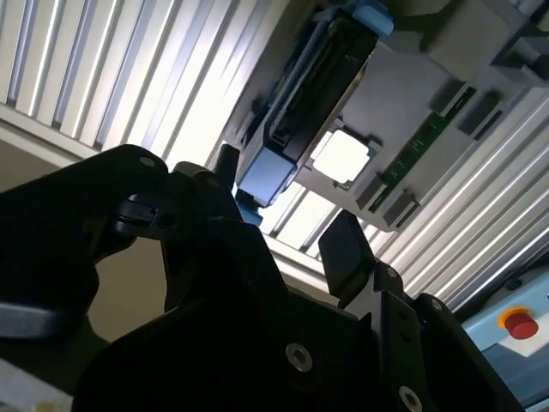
**Question:** nearer the camera? the disk @ <301, 112> or the red button @ <519, 325>
**Answer:** The disk.

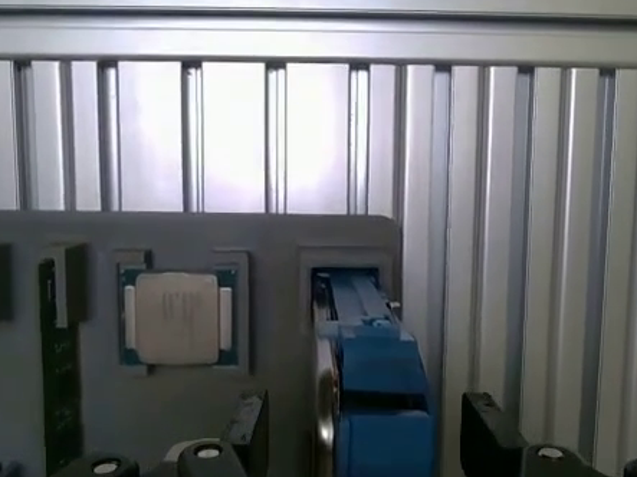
**Question:** nearer the camera? the disk @ <370, 384> or the grey fixture @ <12, 384>
**Answer:** The disk.

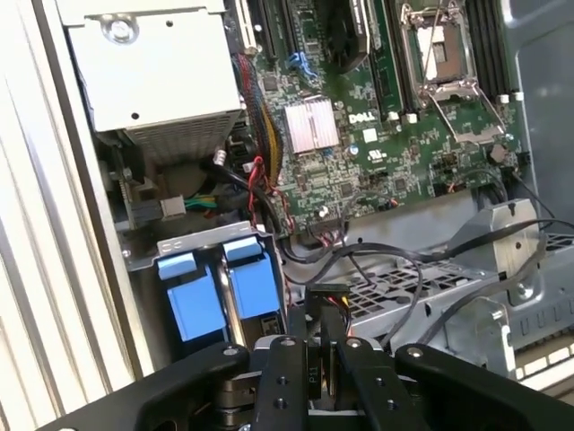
**Question:** nearer the camera? the grey metal cage @ <502, 261> or the point at <558, 57>
**Answer:** The grey metal cage @ <502, 261>.

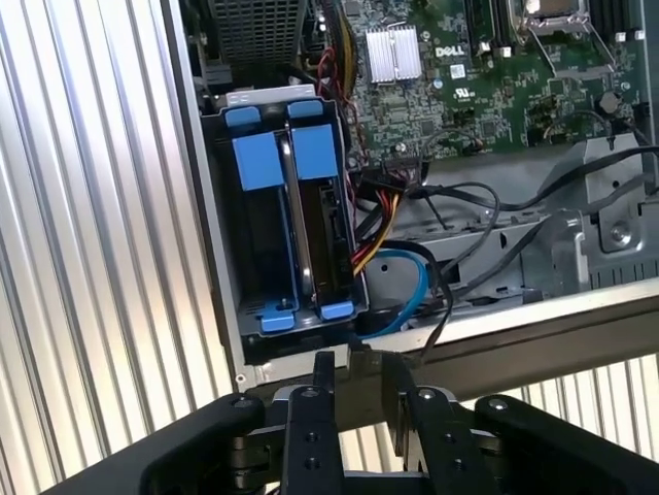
**Question:** nearer the camera? the disk @ <311, 155> or the green motherboard @ <484, 72>
**Answer:** The disk.

